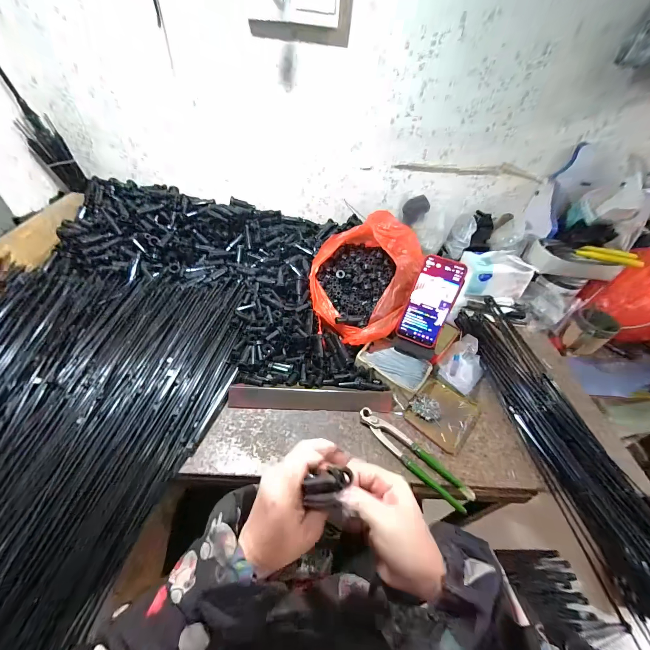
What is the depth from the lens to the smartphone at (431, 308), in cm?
53.8
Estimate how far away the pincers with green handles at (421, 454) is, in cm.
46.1
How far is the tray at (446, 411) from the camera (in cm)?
52.3
